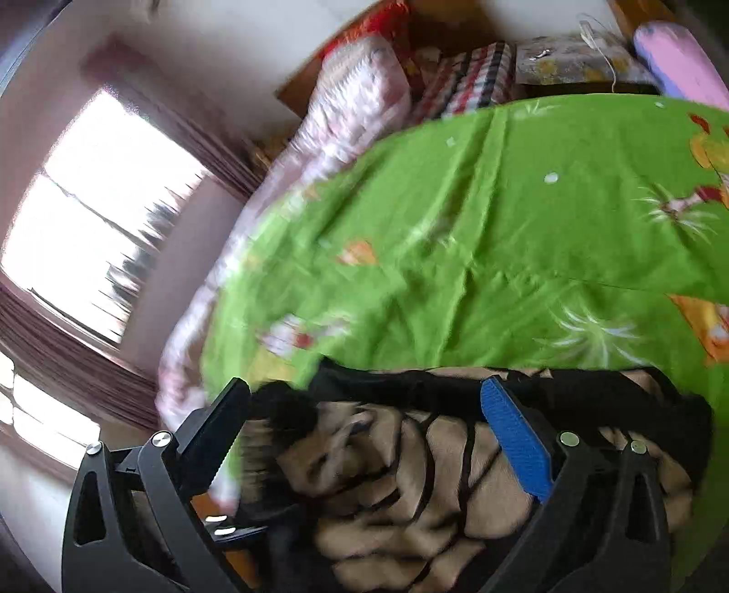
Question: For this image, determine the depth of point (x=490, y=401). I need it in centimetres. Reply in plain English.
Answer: Measured from the camera, point (x=490, y=401) is 9.8 centimetres away.

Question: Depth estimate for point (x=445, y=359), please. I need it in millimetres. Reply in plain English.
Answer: From the lens, point (x=445, y=359) is about 164 millimetres away.

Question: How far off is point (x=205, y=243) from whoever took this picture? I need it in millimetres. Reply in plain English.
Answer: The camera is separated from point (x=205, y=243) by 1853 millimetres.

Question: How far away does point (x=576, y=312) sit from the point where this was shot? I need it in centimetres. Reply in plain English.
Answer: Looking through the camera, point (x=576, y=312) is about 12.0 centimetres away.

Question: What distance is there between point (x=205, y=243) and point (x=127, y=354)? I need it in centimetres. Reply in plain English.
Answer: The real-world distance between point (x=205, y=243) and point (x=127, y=354) is approximately 103.9 centimetres.

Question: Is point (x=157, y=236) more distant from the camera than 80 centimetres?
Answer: yes

